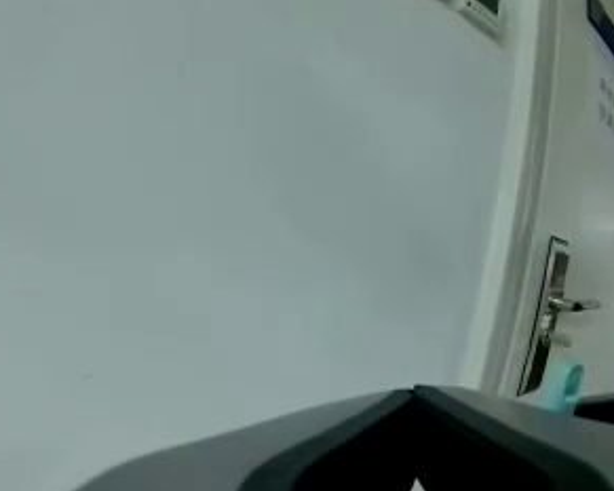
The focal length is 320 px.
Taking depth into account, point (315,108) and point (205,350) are 277 mm apart.
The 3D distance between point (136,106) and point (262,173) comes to 136 mm.
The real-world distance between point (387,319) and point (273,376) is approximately 154 mm.
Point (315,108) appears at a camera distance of 334 mm.
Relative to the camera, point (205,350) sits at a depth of 331 mm.
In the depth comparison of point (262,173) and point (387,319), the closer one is point (262,173).
